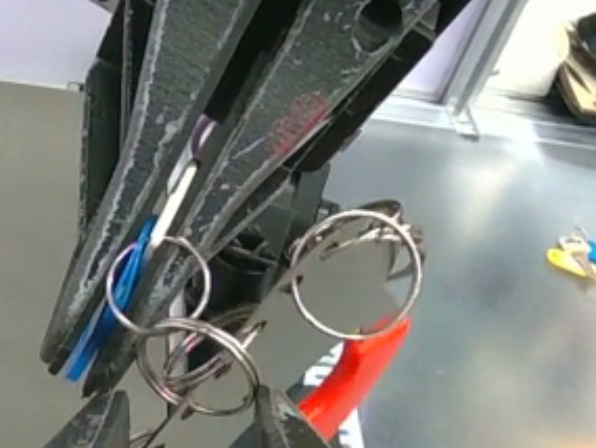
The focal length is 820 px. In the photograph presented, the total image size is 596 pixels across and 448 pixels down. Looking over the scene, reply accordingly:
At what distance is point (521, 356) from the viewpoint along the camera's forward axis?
2.112 ft

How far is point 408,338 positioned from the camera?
2.058 feet

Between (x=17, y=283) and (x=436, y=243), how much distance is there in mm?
350

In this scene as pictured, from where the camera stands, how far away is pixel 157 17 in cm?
13.8

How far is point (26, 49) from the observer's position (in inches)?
29.49

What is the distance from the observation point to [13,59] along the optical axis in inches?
29.63

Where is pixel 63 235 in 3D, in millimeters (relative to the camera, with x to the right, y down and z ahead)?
(-178, 8, 605)

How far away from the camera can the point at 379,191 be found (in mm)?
748

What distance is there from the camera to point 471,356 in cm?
62.9

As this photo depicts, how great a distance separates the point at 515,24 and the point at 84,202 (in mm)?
717

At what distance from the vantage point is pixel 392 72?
0.588 ft

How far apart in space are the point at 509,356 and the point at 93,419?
0.557 metres

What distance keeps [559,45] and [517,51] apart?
5.4cm

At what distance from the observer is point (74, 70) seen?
77.0cm

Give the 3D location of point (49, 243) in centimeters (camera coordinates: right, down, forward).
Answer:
(-18.6, 1.4, 59.4)

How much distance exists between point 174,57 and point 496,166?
717 mm

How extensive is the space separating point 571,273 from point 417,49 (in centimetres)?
60.3

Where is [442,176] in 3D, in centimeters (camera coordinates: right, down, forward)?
(13.0, -4.2, 78.9)
